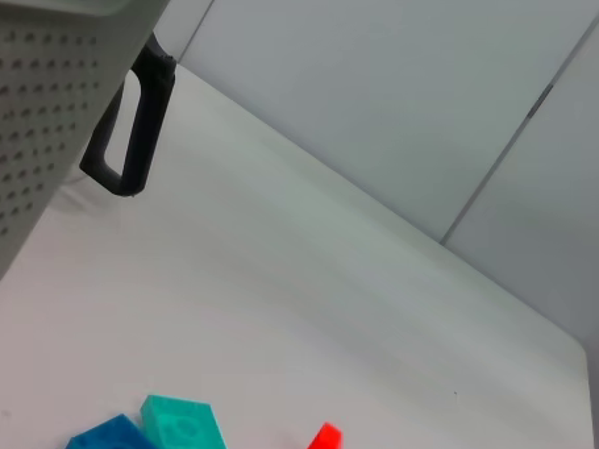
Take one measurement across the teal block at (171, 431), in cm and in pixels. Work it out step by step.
True span ≈ 3.3 cm
Opposite edges: (145, 431), (219, 431)
Span in the image = 219 - 145 = 74 px
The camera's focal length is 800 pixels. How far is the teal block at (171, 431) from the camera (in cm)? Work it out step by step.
Distance = focal length · true span / span in the image = 800 · 3.3 / 74 = 35.7 cm
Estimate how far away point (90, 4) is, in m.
0.272
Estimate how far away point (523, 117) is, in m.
0.886
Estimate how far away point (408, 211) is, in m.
0.927
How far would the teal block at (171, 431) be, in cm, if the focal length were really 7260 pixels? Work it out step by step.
Distance = focal length · true span / span in the image = 7260 · 3.3 / 74 = 323.8 cm
